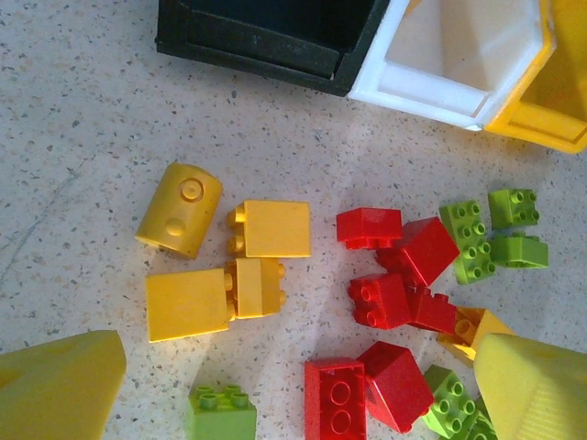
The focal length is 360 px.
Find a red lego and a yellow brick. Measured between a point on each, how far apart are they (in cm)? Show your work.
Red lego: pixel (335, 380), depth ≈ 20.9 cm
Yellow brick: pixel (271, 228), depth ≈ 19.8 cm
Gap across the image ≈ 9.7 cm
Depth gap = 20.9 - 19.8 = 1.1 cm
Distance = sqrt(gap across the image^2 + depth gap^2) = sqrt(9.7^2 + 1.1^2) = 9.8 cm
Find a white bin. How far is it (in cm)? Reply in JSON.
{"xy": [447, 63], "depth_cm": 30.6}
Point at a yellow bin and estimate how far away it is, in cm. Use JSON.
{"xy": [545, 110], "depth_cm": 28.4}
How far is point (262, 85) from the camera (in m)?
0.244
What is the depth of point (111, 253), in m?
0.194
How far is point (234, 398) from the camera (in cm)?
18.4
